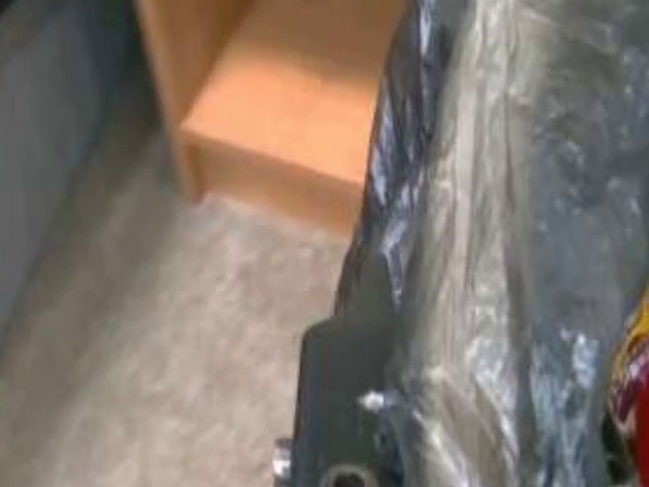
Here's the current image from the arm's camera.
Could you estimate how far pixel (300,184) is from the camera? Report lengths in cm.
It's about 60.0 cm away.
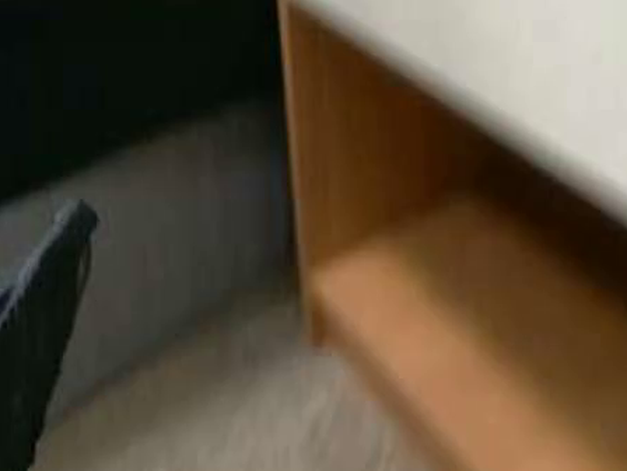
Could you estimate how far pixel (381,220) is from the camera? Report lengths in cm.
It's about 64.9 cm away.
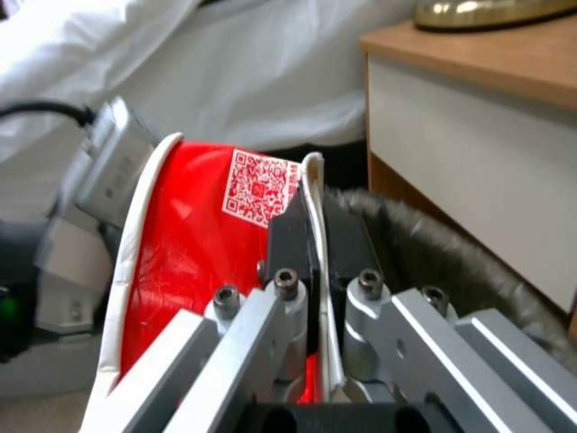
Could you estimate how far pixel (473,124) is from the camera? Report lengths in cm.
It's about 31.5 cm away.
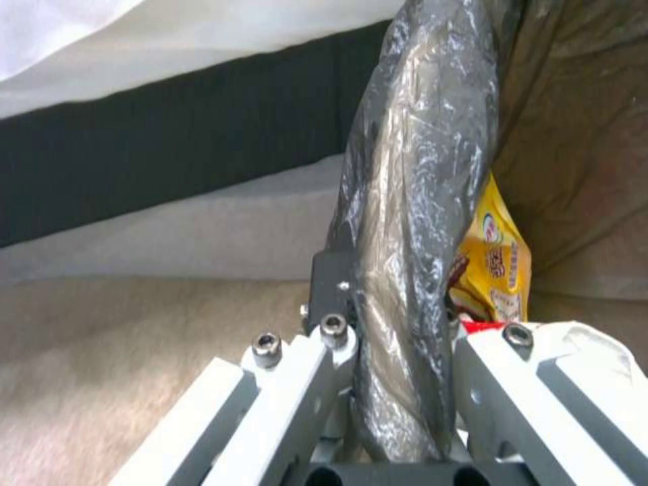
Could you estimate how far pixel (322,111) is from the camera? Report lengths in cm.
It's about 33.6 cm away.
